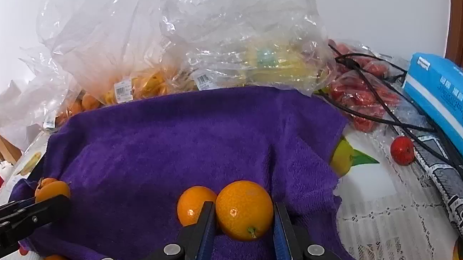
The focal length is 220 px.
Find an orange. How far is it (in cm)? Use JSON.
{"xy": [244, 206], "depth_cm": 10.6}
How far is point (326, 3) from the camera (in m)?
0.29
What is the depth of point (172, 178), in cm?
19.5
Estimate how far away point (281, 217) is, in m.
0.10
